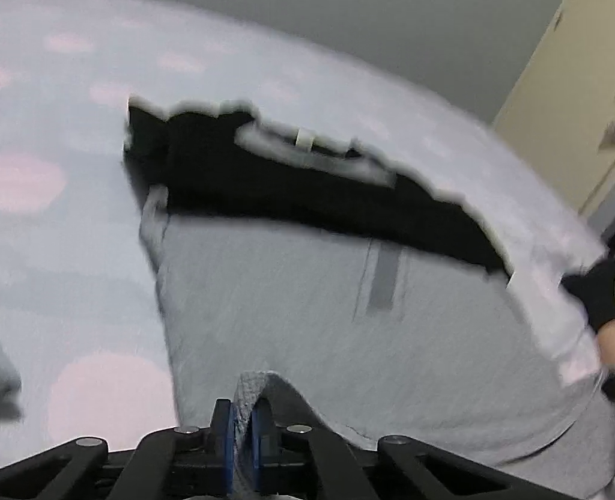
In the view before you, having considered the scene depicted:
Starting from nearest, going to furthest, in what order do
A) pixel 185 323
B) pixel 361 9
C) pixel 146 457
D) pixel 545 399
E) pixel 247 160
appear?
pixel 146 457, pixel 185 323, pixel 545 399, pixel 247 160, pixel 361 9

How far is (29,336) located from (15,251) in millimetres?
58

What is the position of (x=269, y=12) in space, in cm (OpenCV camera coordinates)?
(-11.6, -95.2, 159.8)

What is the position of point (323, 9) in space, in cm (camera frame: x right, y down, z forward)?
(9.6, -98.8, 164.9)

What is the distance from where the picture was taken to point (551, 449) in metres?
0.253

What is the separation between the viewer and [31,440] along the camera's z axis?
0.141 m

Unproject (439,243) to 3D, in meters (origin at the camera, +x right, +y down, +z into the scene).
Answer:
(0.125, -0.009, 0.412)

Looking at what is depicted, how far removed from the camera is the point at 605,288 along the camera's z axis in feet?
1.694

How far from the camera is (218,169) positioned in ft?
1.083

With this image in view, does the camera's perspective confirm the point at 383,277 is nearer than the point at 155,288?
No

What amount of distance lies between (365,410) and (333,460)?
0.143 metres

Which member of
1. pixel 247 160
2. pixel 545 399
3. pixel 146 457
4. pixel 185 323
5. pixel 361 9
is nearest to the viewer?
pixel 146 457

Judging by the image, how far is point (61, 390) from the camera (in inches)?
6.44

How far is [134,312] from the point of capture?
0.215 m

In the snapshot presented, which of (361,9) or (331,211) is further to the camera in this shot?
(361,9)

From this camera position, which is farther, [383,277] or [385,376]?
[383,277]

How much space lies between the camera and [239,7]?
1.553 meters

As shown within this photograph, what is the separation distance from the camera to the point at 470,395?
26.3 centimetres

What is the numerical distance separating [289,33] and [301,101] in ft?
4.164

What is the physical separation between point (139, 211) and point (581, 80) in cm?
241.7

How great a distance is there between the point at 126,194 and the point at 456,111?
1.162m

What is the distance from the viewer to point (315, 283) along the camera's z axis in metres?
0.293

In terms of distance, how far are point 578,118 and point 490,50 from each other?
1.838 feet
